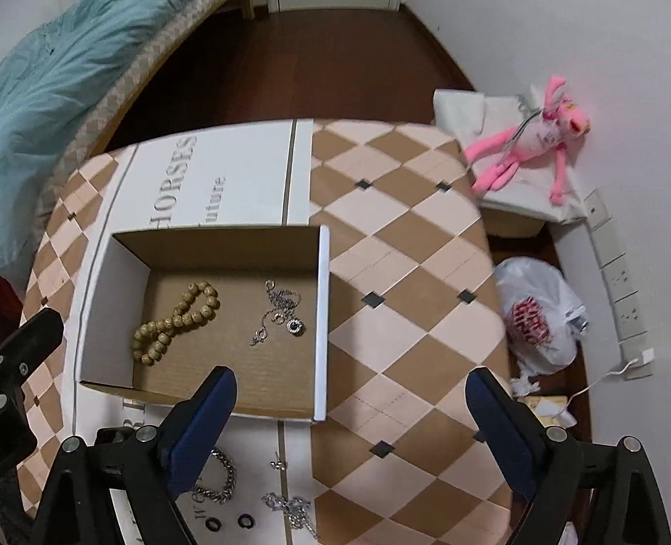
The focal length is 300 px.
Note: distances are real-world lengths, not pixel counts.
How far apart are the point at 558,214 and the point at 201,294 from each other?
764mm

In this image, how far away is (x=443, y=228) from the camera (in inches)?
10.77

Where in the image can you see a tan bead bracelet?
(176,321)

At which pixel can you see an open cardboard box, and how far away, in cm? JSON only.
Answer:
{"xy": [323, 316], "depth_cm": 16.7}

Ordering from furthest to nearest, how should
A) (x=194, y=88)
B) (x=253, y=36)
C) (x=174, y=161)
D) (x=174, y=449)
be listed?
(x=253, y=36)
(x=194, y=88)
(x=174, y=161)
(x=174, y=449)

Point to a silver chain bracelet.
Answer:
[225,476]

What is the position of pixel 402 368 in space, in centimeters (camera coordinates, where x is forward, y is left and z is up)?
(22.3, -5.2, -7.4)

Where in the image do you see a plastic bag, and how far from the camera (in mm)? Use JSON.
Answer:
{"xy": [539, 316], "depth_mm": 495}

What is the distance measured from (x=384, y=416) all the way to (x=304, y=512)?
10.1 cm

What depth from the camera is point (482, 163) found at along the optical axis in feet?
2.072

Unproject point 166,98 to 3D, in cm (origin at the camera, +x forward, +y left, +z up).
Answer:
(108.1, 79.4, 81.6)

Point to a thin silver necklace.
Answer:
[279, 309]

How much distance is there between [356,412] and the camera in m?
0.210

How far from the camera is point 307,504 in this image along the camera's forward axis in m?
0.179

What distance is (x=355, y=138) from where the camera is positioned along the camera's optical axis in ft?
1.055

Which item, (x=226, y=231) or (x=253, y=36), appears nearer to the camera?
(x=226, y=231)

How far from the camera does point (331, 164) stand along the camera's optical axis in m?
0.304

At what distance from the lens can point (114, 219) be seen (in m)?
0.282

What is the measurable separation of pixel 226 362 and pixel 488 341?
21.7 cm

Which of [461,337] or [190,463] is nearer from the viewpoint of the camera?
[190,463]

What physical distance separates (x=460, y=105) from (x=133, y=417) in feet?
3.150

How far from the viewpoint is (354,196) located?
288mm

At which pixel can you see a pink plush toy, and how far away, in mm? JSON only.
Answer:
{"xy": [535, 139], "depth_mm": 568}
